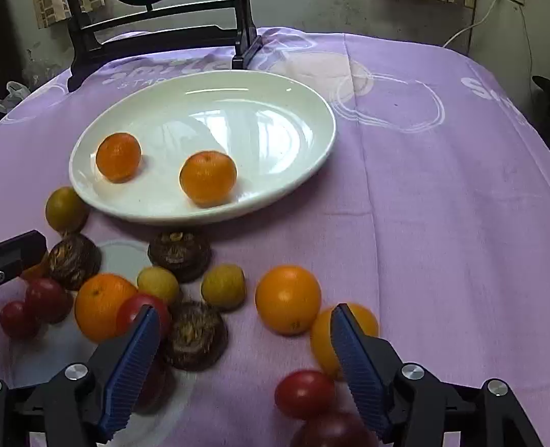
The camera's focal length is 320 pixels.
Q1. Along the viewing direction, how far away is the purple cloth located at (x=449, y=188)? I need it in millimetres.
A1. I'd say 251 mm.

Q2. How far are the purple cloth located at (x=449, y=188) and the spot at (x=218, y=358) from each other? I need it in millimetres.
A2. It comes to 233 mm.

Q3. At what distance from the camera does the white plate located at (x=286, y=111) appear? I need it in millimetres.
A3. 324 mm, roughly.

